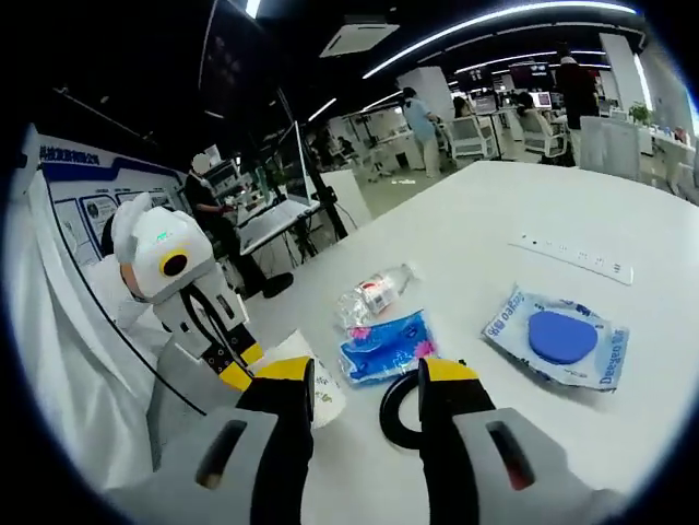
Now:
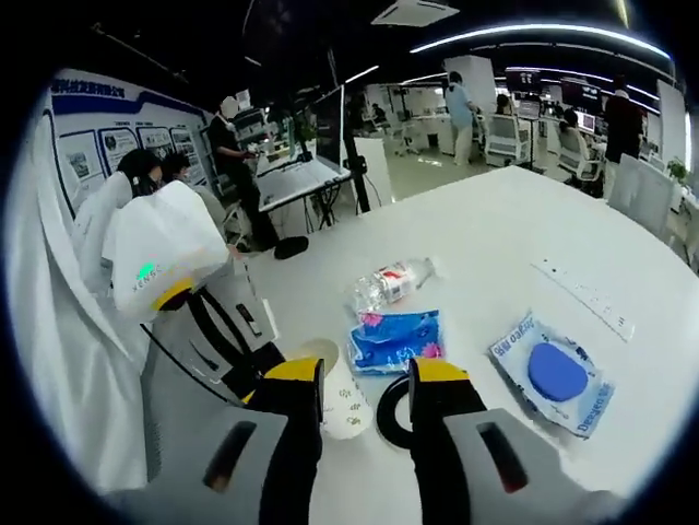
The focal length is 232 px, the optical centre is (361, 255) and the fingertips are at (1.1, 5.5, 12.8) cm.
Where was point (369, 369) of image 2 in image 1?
[366, 379]
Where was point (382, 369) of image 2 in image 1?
[378, 376]
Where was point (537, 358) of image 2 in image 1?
[536, 328]
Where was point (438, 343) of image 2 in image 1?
[429, 340]
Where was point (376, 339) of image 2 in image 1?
[366, 348]
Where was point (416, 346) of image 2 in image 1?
[408, 347]
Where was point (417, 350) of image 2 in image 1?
[409, 351]
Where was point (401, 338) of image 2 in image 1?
[390, 342]
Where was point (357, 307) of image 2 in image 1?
[345, 324]
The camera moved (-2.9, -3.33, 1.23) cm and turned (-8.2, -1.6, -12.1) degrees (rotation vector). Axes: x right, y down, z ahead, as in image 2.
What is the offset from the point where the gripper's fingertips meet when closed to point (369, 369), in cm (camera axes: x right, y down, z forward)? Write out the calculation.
Same point in image 1: (366, 379)
Lens distortion: small
Without the rotation = (366, 379) rotated by (8.2, 1.6, 12.1) degrees = (351, 338)
Parallax in y = 338 - 369 = -31 px
Pixels from centre = 338 - 255 = 83 px
Depth = (focal length * move down - pixels from centre * move ahead) / parallax = (232 * (-3.33) - 83 * 1.23) / (-31) = (-772.56 - 102.09) / (-31) = -874.65 / (-31) = 28.2 cm
Right of the camera: about 1.1 cm
Down from the camera: about 15.2 cm
From the fingertips = (right, down, depth) - fingertips = (1.1, 15.2, 28.2) - (1.1, 5.5, 12.8) = (0.0, 9.7, 15.4) cm
Between the fingers? no
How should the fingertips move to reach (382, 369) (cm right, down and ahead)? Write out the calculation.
Same point in image 1: (378, 376)
Lens distortion: small
Without the rotation = (378, 376) rotated by (8.2, 1.6, 12.1) degrees = (362, 338)
Parallax in y = 338 - 369 = -31 px
Pixels from centre = 338 - 255 = 83 px
Depth = (focal length * move down - pixels from centre * move ahead) / parallax = (232 * (-3.33) - 83 * 1.23) / (-31) = (-772.56 - 102.09) / (-31) = -874.65 / (-31) = 28.2 cm
Right of the camera: about 2.9 cm
Down from the camera: about 15.2 cm
From the fingertips = (right, down, depth) - fingertips = (2.9, 15.2, 28.2) - (1.1, 5.5, 12.8) = (1.8, 9.7, 15.4) cm
Between the fingers? no
